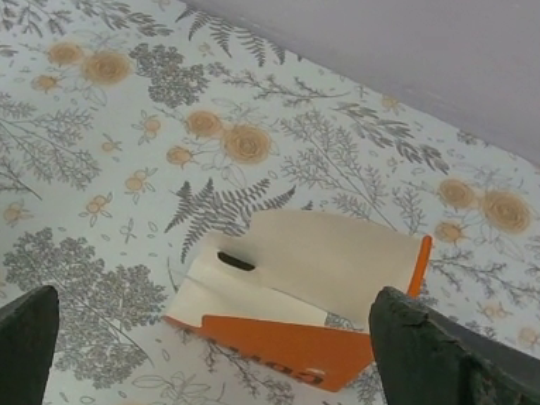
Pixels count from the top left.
Question: Please tell me the depth of the spot at (532, 305) as seen from the camera. Give it in millimetres. A rough figure will do.
Answer: 418 millimetres

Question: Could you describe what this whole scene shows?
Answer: An opened carton with orange outer faces and a cream-coloured inside lies on a white surface printed with flowers, ferns and leafy sprigs. A small dark, elongated shape is visible at the carton, and black gripper fingers poke in from the lower left and lower right. A plain greyish-mauve area fills the top right.

Question: is the spot at (183, 109) closer than 800 millimetres to the camera
Return a boolean.
Answer: True

Question: What's the camera depth reading for the orange-and-white box at (301, 298) (millimetres)? A rough figure will do.
Answer: 384 millimetres

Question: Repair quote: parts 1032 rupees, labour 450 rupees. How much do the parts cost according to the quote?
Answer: The parts cost 1032 rupees.

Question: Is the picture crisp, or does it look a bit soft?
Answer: It looks a bit soft, with fine details slightly blurred.

Question: From where this photo was taken, how far away is the spot at (446, 226) (millimetres)? A rough figure will do.
Answer: 444 millimetres

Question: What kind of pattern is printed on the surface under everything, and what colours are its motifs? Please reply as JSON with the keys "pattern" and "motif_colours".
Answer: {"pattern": "botanical, with flowers, ferns and leafy sprigs", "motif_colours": ["grey", "yellow-orange"]}

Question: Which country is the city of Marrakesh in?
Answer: Marrakesh is in Morocco.

